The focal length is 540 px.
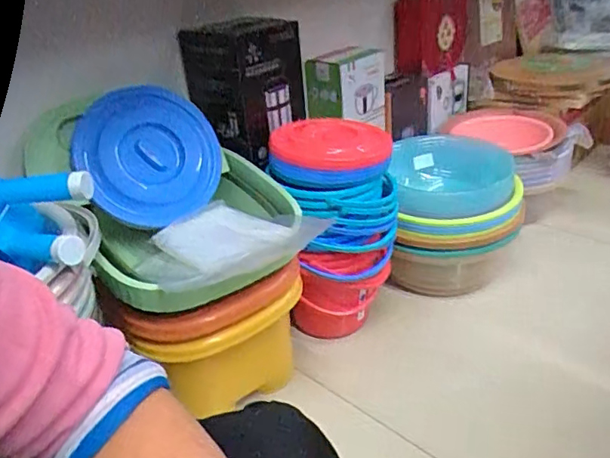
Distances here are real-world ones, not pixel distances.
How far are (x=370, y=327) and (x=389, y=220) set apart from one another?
31.8 cm

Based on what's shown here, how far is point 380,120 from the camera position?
4.761ft

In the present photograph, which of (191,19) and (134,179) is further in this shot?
(191,19)

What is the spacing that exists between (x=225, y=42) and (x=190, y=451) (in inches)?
34.70

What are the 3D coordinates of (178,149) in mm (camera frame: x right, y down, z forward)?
(-227, -143, 969)

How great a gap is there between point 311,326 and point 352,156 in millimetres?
390

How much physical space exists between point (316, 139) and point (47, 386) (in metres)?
0.778

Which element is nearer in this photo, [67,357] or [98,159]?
[67,357]

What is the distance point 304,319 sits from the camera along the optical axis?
1159 mm

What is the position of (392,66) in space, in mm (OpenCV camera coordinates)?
(262, -482, 1606)

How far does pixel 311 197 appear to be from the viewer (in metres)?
0.980

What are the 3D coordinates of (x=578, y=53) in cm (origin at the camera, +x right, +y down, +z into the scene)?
(89.0, -57.1, 175.7)

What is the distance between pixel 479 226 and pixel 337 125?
1.229 ft

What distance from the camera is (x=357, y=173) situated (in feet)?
3.286

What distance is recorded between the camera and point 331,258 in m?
1.023

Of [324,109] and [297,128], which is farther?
[324,109]

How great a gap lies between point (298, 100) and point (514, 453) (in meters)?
0.777

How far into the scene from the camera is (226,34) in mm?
1039

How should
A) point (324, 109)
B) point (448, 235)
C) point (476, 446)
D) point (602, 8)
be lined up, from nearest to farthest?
1. point (476, 446)
2. point (448, 235)
3. point (324, 109)
4. point (602, 8)

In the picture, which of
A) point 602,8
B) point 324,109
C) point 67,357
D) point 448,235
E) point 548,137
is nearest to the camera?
point 67,357

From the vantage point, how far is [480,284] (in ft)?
4.313

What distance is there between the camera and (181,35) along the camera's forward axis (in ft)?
3.630

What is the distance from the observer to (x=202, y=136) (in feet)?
3.218
